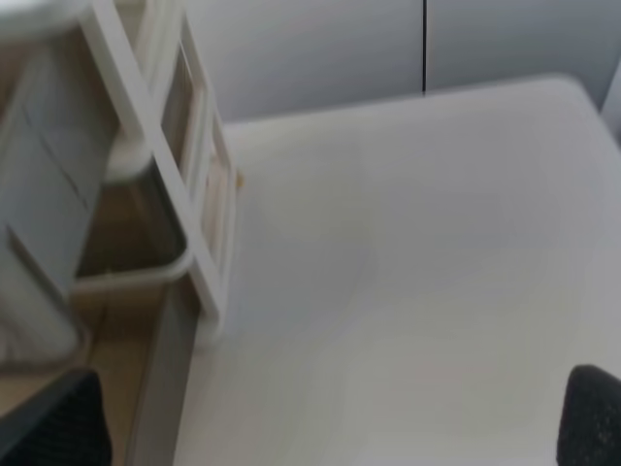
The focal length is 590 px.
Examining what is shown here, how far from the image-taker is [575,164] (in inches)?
21.89

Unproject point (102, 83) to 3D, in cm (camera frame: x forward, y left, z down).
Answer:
(32.7, 11.5, -8.3)

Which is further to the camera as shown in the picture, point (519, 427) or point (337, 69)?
point (337, 69)

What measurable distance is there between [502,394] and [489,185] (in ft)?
0.676

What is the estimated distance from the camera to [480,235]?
0.514m

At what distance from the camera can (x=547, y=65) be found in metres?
0.702

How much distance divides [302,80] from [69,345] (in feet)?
1.661

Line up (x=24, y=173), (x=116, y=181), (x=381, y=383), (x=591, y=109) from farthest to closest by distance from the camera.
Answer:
(x=591, y=109)
(x=381, y=383)
(x=116, y=181)
(x=24, y=173)

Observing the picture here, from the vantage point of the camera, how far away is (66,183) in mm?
287

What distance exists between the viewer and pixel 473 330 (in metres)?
0.456

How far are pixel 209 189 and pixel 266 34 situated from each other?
220 mm

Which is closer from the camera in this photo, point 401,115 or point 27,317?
point 27,317

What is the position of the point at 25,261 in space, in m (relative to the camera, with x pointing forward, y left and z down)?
(0.252, 0.121, 0.012)

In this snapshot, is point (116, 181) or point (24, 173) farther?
point (116, 181)

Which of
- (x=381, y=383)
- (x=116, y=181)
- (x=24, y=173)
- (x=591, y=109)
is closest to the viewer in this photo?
(x=24, y=173)

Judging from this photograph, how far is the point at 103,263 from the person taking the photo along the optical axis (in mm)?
410

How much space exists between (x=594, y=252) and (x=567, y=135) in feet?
0.474

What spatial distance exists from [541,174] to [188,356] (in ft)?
1.167

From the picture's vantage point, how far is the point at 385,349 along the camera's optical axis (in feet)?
1.489

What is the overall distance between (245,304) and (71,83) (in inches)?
9.74

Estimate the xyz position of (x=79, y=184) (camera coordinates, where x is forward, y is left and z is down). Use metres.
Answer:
(0.299, 0.117, -0.025)

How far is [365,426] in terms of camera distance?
0.418 m

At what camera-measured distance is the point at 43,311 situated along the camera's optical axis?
0.265 meters
